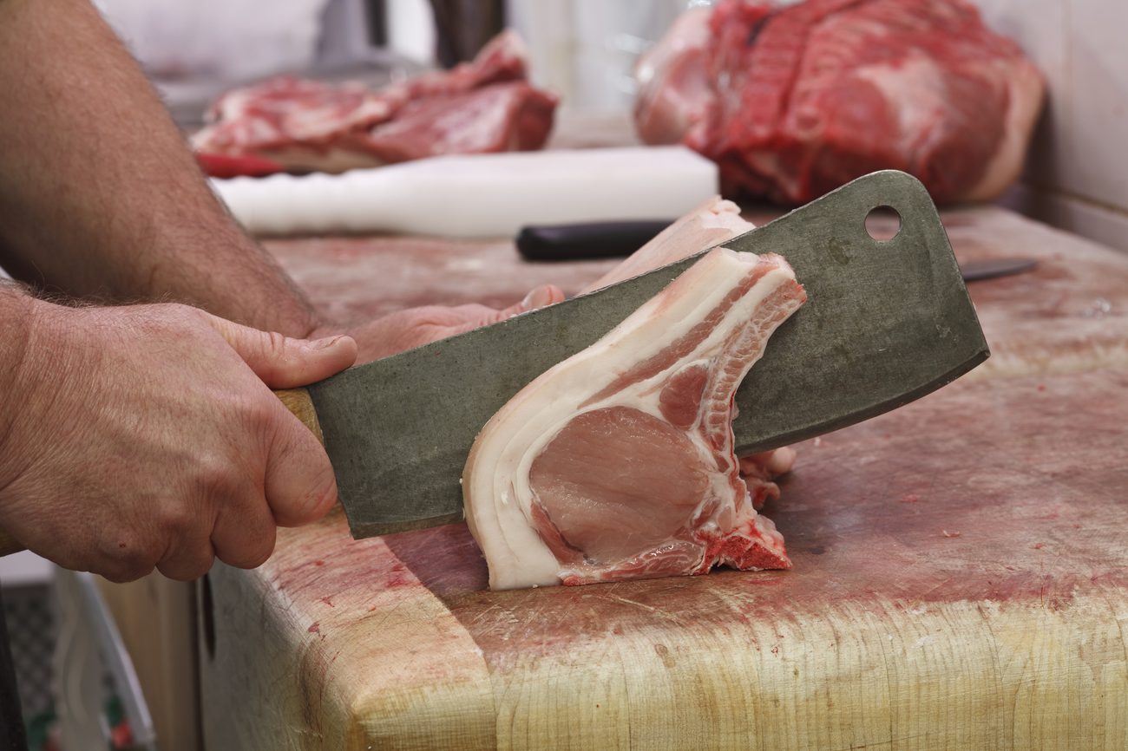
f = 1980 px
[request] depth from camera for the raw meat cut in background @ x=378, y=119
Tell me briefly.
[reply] Around 142.9 cm.
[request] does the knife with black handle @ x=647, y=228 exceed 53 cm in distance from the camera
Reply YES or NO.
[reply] YES
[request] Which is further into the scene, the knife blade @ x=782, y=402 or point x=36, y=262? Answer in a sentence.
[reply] Point x=36, y=262 is the farther one.
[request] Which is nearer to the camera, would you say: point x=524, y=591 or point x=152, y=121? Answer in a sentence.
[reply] The nearer one is point x=524, y=591.
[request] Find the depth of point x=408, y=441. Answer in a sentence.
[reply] I'd say 74.6 cm.
